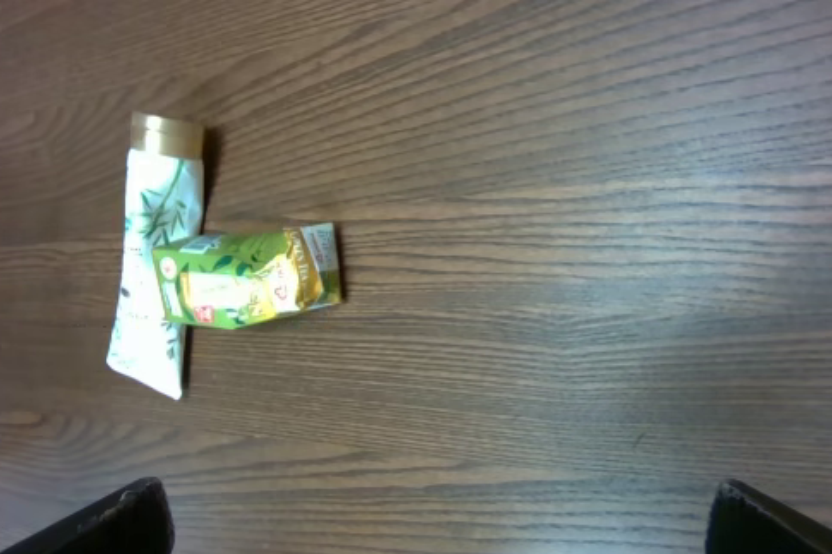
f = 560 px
Q1. Give me the depth of the green tea packet located at <241, 282>. A rough figure will do. Answer in a sentence.
A1. The green tea packet located at <241, 282> is at a depth of 14 inches.

Q2. For the green tea packet located at <241, 282>, what's the left/right correction for the gripper? A rough figure will do. Answer in a sentence.
A2. Measured sideways from the fingers, the position of the green tea packet located at <241, 282> is 5 inches left.

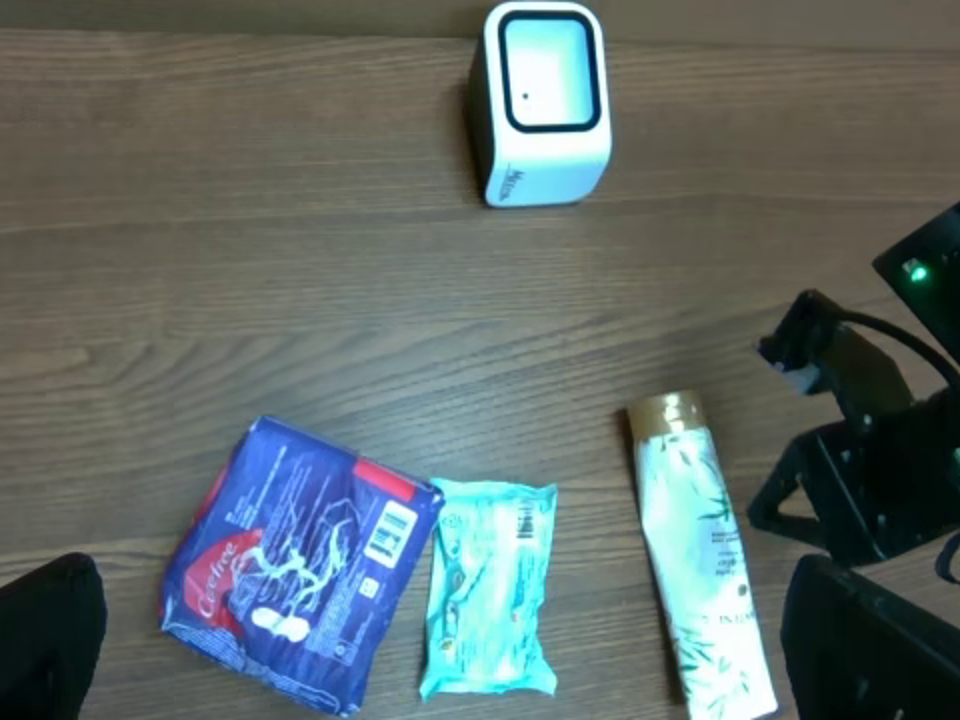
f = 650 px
Q3. Give me the depth of the teal packet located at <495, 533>. A rough figure will do. Tell me briefly.
A3. The teal packet is at a depth of 16 inches.

Q4. For the white barcode scanner, what's the left/right correction for the gripper? A rough figure will do. Answer in a sentence.
A4. Measured sideways from the fingers, the position of the white barcode scanner is 3 inches right.

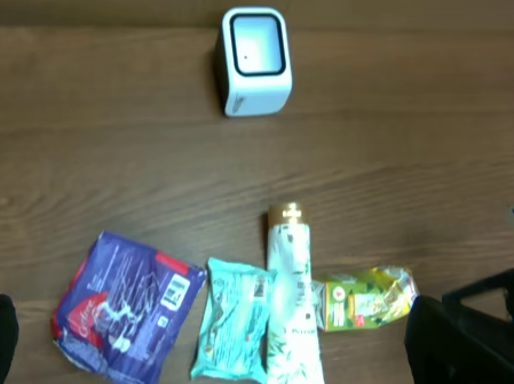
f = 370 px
Q5. Give me the depth of the teal packet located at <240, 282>. A rough figure will do. Tell me briefly.
A5. The teal packet is at a depth of 17 inches.

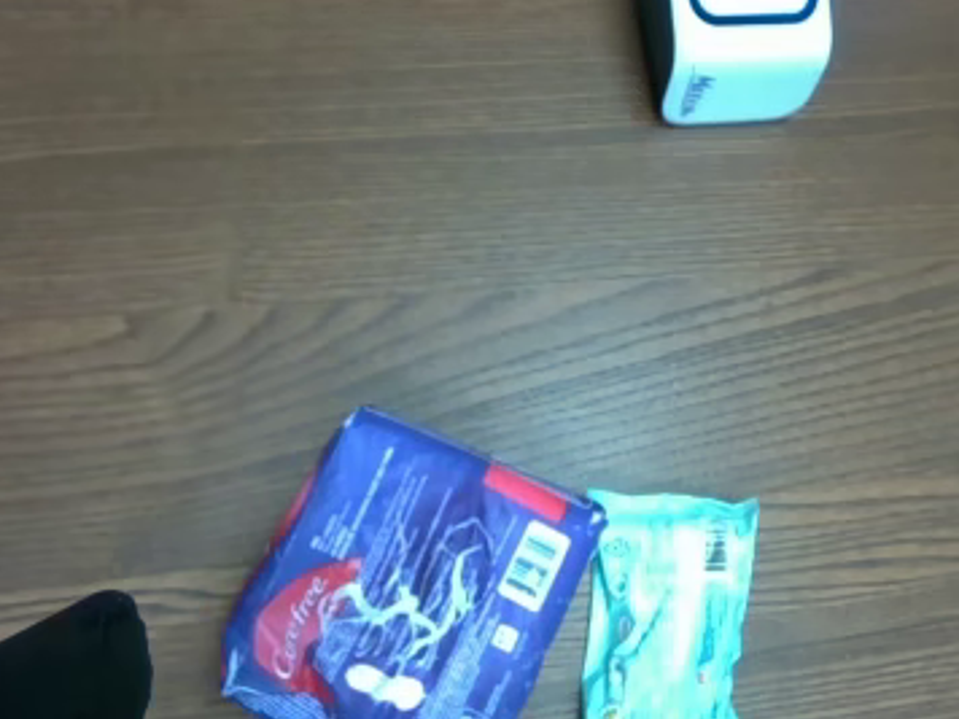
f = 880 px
Q6. Give me the depth of the teal packet located at <674, 564>. A rough figure will do. Answer in a sentence.
A6. The teal packet located at <674, 564> is at a depth of 16 inches.

